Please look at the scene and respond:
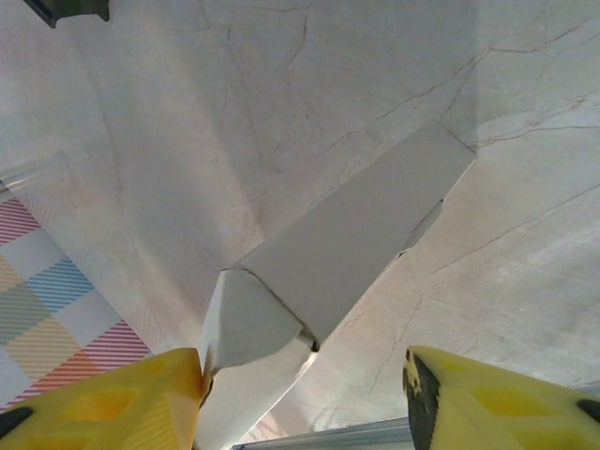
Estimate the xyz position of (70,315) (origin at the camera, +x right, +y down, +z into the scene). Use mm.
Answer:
(-436, 173, 708)

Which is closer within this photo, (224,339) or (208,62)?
(224,339)

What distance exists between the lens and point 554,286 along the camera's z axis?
0.579 ft

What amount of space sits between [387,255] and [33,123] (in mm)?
530

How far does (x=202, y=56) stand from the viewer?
239 mm

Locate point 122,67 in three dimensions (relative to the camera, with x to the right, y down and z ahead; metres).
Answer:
(-0.141, -0.129, 0.297)

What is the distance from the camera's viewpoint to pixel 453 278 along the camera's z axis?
20.9 cm

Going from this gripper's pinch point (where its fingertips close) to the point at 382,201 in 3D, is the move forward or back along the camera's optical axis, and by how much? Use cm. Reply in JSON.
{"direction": "forward", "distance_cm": 4.1}

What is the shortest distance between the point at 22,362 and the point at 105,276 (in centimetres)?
22.2

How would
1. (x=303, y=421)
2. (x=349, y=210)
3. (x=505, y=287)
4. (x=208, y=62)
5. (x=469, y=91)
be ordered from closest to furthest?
(x=349, y=210), (x=469, y=91), (x=505, y=287), (x=208, y=62), (x=303, y=421)

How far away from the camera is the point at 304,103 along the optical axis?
0.210m

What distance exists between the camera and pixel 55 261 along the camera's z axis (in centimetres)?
74.5

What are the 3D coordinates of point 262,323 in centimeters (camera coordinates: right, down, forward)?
(-0.9, 2.6, 9.7)

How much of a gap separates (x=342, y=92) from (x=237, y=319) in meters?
0.141

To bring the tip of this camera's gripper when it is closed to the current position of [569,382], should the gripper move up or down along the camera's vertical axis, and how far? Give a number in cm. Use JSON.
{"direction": "down", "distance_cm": 5.0}

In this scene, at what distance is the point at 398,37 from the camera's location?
16.3cm

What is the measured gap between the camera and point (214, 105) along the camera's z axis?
0.255m

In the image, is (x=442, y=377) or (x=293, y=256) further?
(x=293, y=256)

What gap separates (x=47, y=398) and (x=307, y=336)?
58 mm

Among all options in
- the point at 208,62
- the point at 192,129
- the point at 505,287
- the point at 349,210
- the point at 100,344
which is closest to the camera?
the point at 349,210

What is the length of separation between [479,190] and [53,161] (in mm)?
530

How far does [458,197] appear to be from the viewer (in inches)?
7.22

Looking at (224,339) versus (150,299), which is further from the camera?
(150,299)

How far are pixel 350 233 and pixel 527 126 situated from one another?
9.4cm

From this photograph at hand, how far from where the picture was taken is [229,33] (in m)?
0.217

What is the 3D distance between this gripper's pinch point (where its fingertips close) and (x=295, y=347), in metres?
0.005

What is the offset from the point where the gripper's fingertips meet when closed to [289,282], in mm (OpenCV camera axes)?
(-3, -19, 12)
